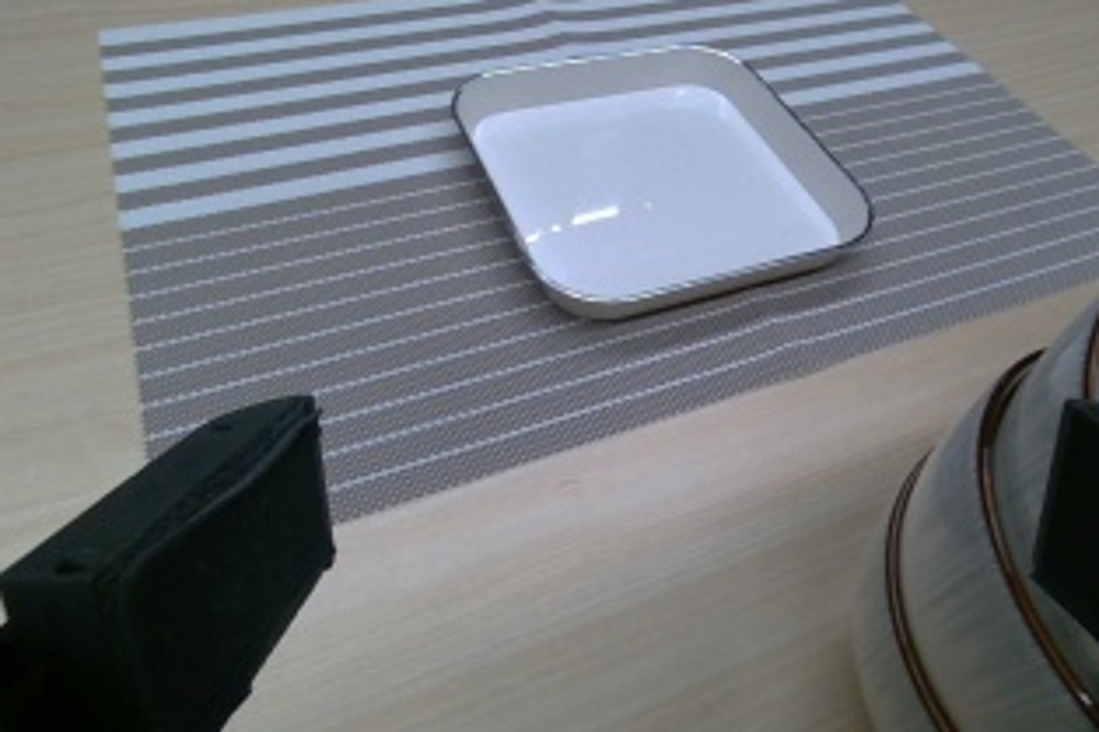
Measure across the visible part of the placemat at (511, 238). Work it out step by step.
Physical size ≈ 44.9 cm
Opposite edges: (131, 285), (1097, 167)
Size in pixels = sqrt((1097 - 131)^2 + (285 - 167)^2) = 973 px
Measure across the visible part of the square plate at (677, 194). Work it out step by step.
Physical size ≈ 14.5 cm
Opposite edges: (504, 208), (806, 132)
Size in pixels = sqrt((806 - 504)^2 + (208 - 132)^2) = 311 px
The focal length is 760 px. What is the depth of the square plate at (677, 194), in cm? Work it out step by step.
Depth = focal length * physical size / size in pixels = 760 * 14.5 / 311 = 35.4 cm
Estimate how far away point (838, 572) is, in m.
0.240
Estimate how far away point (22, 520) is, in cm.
22.1
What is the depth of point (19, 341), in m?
0.258
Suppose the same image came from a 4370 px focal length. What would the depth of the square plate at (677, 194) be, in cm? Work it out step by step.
Depth = focal length * physical size / size in pixels = 4370 * 14.5 / 311 = 203.7 cm
